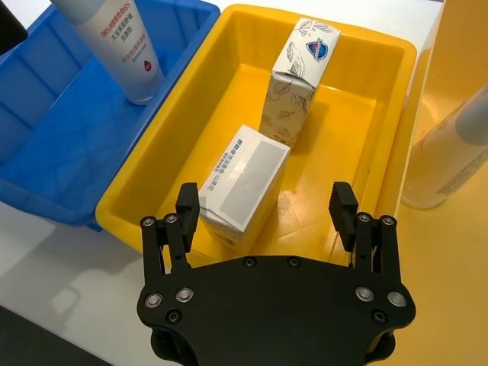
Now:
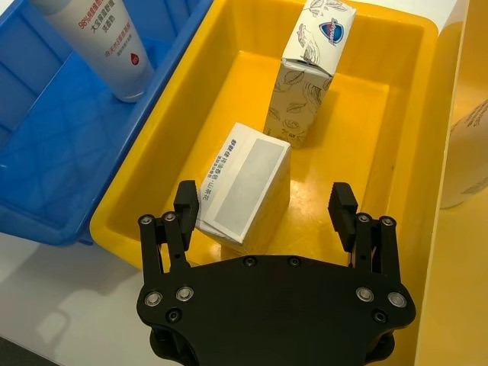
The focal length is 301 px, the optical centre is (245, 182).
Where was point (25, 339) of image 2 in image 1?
[39, 312]
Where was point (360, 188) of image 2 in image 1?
hidden
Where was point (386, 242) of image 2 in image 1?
on the gripper
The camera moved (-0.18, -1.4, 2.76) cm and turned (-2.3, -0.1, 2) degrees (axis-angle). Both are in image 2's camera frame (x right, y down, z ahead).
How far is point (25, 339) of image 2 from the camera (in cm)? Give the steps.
Same point in image 1: (39, 312)
Lens distortion: small
With the camera's turn undone = (39, 312) rotated by (2.3, 0.1, -2) degrees = (48, 305)
Shift in y = 305 − 339 = -34 px
Pixels from centre = 305 − 182 = 123 px
Depth = (focal length × move down − pixels from centre × move ahead) ÷ shift = (301 × (-1.4) − 123 × 2.76) ÷ (-34) = (-421.4 − 339.48) ÷ (-34) = -760.88 ÷ (-34) = 22.4 cm
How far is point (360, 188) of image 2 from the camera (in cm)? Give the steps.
Same point in image 1: hidden, so can't triangulate
Depth ≈ 24.5 cm
